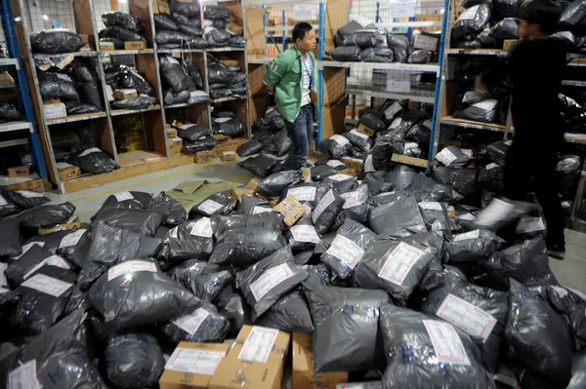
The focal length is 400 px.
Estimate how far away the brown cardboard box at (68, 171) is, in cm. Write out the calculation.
Edge pixels: (57, 171), (80, 171)
Real span ≈ 25.7 cm
Span in pixels = 80 - 57 = 23 px
Depth = focal length · real span / span in pixels = 400 · 25.7 / 23 = 447.0 cm
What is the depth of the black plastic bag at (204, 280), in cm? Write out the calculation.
Edge pixels: (172, 267), (214, 300)
Real span ≈ 30.3 cm
Span in pixels = √((214 - 172)² + (300 - 267)²) = 53 px
Depth = focal length · real span / span in pixels = 400 · 30.3 / 53 = 228.7 cm
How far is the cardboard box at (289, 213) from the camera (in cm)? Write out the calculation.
Edge pixels: (284, 223), (305, 205)
Real span ≈ 19.9 cm
Span in pixels = √((305 - 284)² + (223 - 205)²) = 28 px
Depth = focal length · real span / span in pixels = 400 · 19.9 / 28 = 284.3 cm
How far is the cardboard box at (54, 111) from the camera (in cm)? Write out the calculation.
Edge pixels: (43, 112), (66, 109)
Real span ≈ 24.1 cm
Span in pixels = √((66 - 43)² + (112 - 109)²) = 23 px
Depth = focal length · real span / span in pixels = 400 · 24.1 / 23 = 419.1 cm
